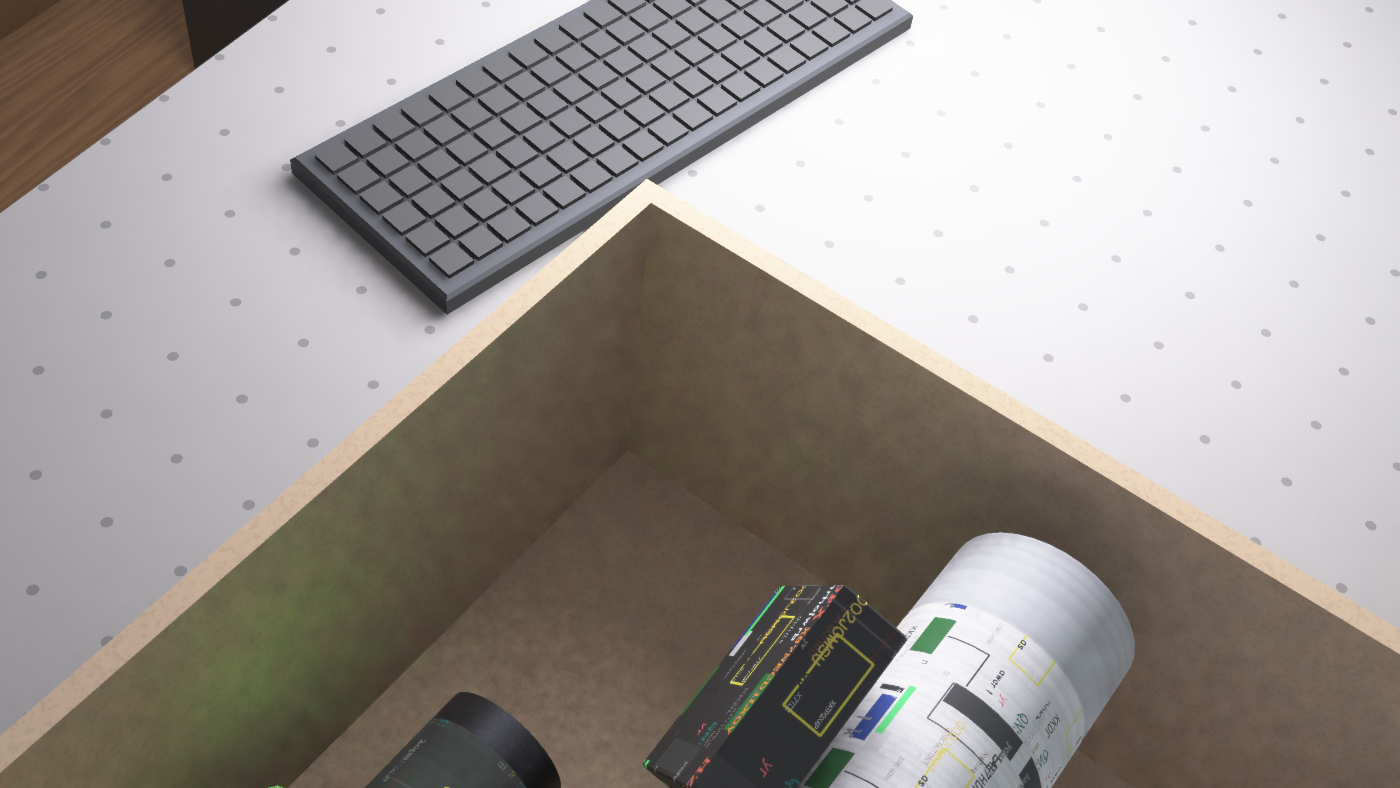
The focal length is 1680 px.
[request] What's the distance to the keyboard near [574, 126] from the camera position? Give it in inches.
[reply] 36.1 inches
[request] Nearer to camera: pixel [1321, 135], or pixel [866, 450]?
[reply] pixel [866, 450]
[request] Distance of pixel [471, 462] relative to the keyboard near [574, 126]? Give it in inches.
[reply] 12.2 inches
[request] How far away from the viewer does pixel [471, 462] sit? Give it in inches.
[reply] 26.0 inches
